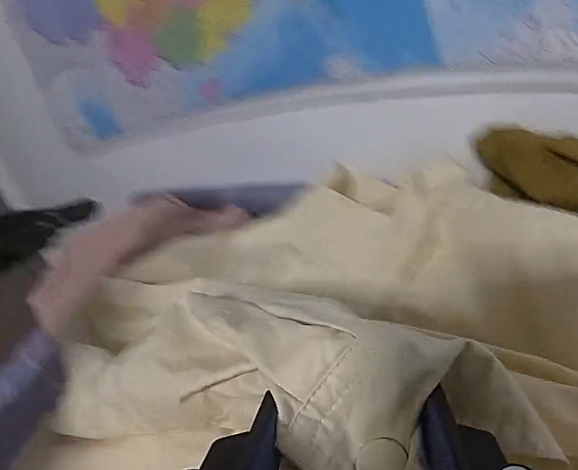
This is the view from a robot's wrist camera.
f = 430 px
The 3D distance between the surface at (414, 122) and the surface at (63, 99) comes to 27 inches.
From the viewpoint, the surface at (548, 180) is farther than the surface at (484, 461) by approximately 7 inches.
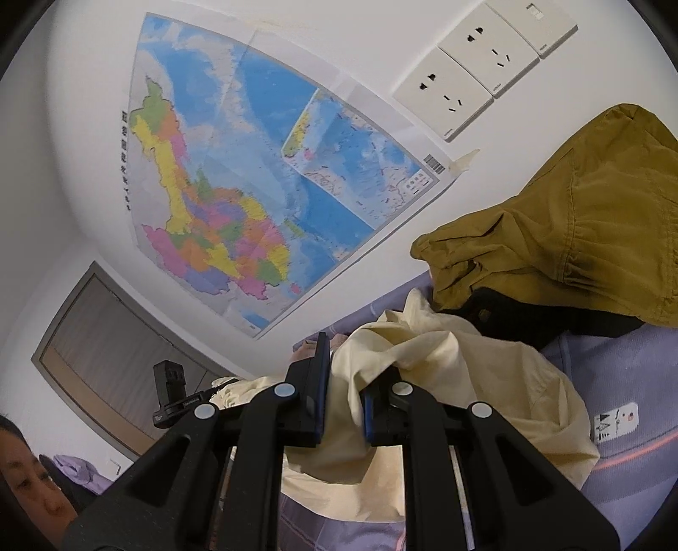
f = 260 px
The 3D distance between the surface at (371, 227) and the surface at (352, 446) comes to 14 inches.
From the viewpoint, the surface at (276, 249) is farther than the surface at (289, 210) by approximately 3 inches.
